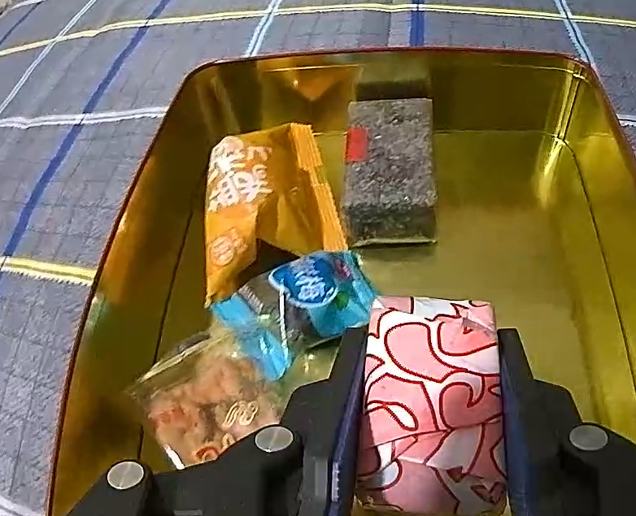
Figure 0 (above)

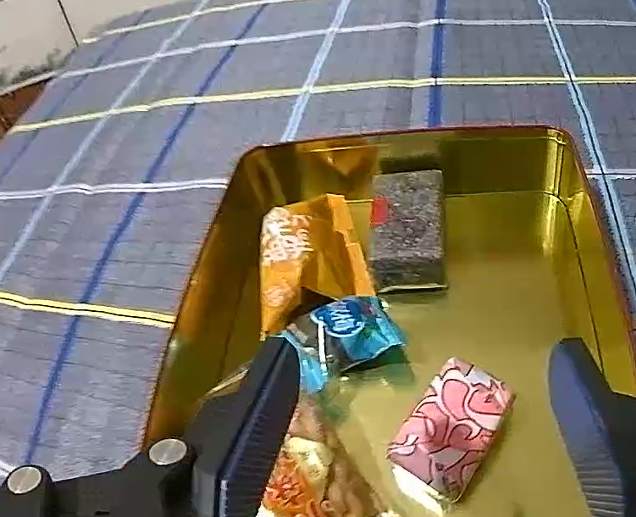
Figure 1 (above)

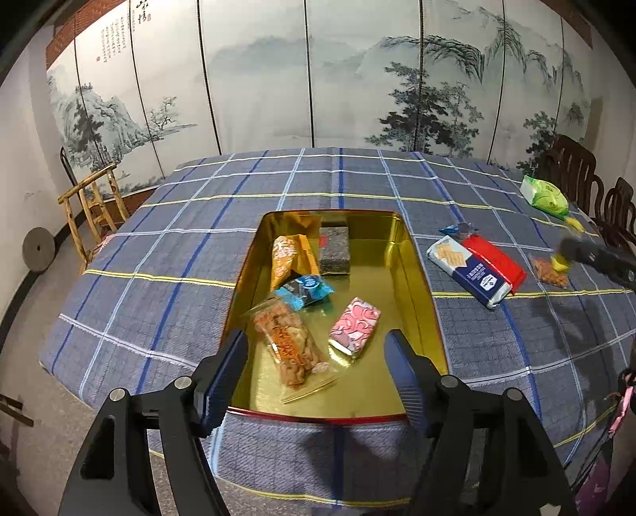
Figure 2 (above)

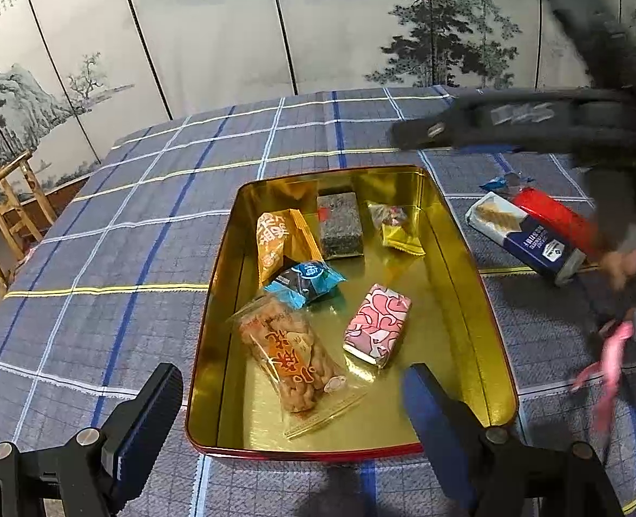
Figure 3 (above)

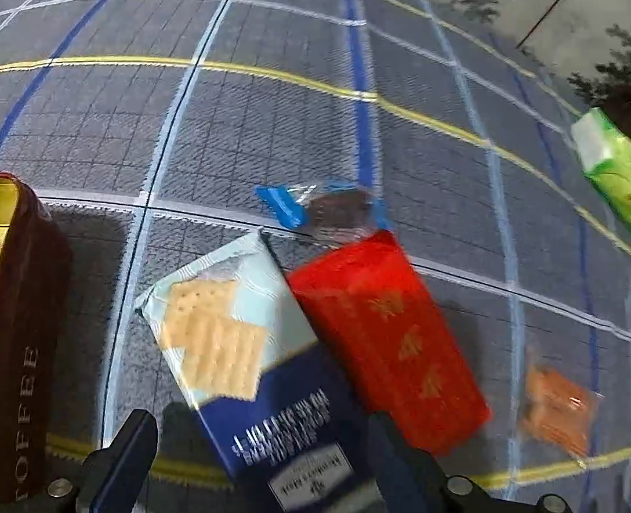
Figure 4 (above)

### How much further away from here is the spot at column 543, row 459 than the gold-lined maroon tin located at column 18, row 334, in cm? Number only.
7.8

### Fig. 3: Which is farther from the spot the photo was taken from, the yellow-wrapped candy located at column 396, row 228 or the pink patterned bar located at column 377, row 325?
yellow-wrapped candy

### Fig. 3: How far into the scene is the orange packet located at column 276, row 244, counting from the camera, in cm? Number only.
26.0

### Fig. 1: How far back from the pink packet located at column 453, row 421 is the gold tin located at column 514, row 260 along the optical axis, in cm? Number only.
7.1

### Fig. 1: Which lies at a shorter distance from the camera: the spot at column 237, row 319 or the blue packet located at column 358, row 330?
blue packet located at column 358, row 330

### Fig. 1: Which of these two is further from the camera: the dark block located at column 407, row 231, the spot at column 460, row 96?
spot at column 460, row 96

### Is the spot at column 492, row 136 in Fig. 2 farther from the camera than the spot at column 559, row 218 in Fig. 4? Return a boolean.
true

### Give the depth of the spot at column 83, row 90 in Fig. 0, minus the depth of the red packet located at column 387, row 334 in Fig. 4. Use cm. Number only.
16.4

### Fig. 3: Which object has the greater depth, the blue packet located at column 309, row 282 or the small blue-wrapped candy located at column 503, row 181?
small blue-wrapped candy

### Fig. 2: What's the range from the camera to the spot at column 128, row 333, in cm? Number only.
23.2

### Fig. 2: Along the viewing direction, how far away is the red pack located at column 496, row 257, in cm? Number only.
28.1

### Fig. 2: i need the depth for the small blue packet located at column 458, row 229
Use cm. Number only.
32.2

